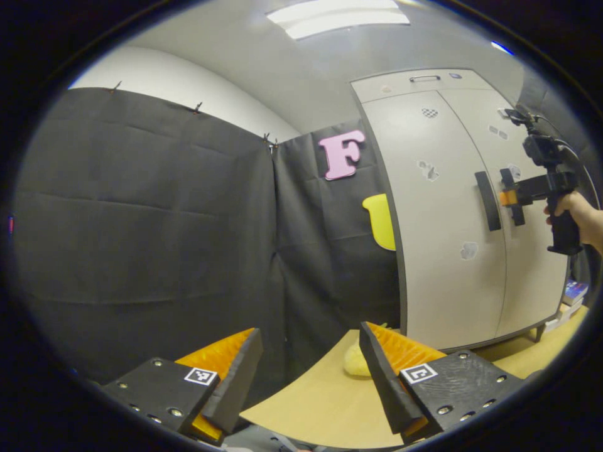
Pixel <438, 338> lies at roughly 35.5 centimetres from the camera.
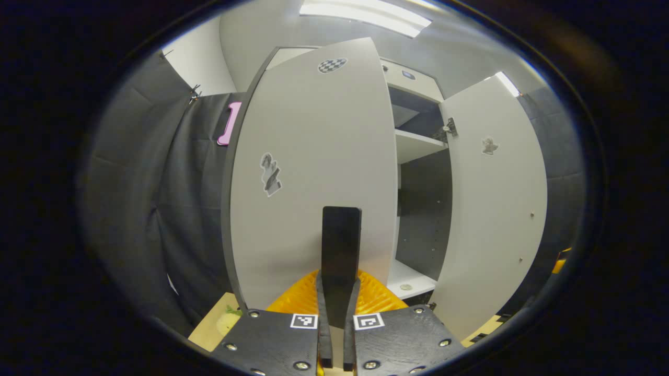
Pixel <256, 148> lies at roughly 24.5 centimetres from the camera.
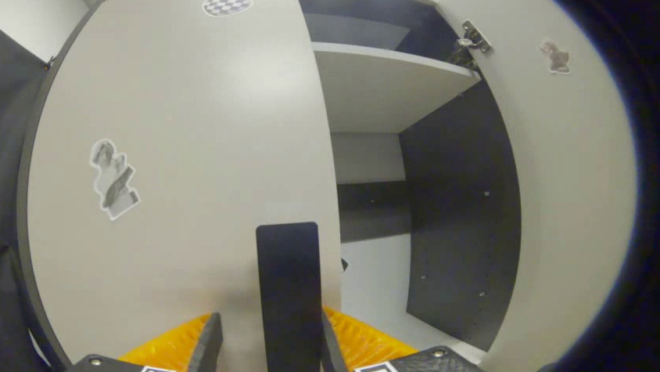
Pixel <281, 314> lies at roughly 11.3 centimetres from the camera.
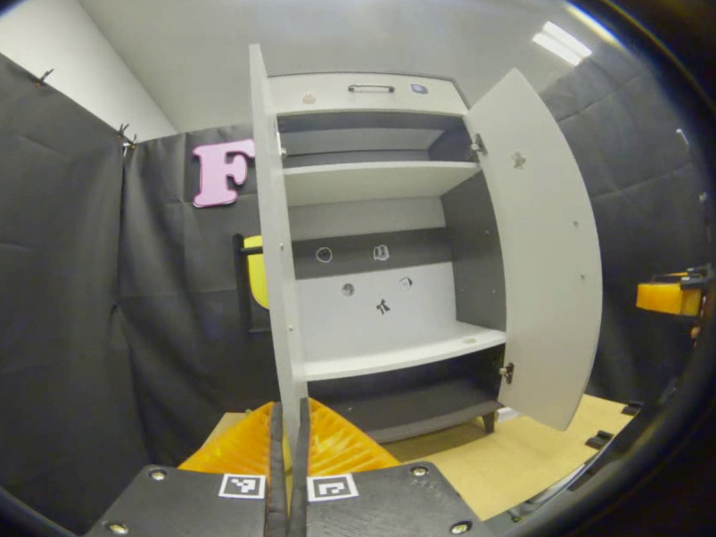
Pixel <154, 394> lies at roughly 88.6 centimetres from the camera.
